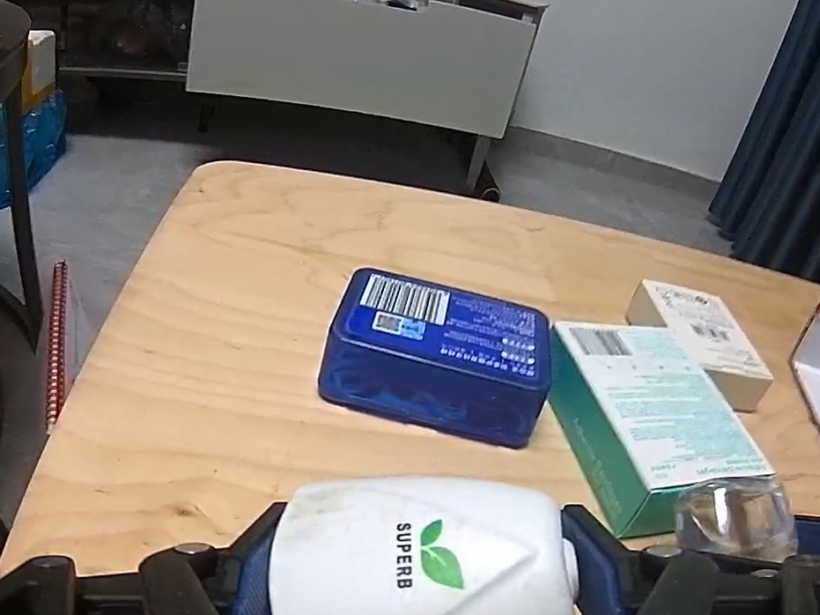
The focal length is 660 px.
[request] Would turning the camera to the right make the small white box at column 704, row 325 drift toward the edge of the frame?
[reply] No.
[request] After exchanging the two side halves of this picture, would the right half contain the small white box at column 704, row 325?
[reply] No.
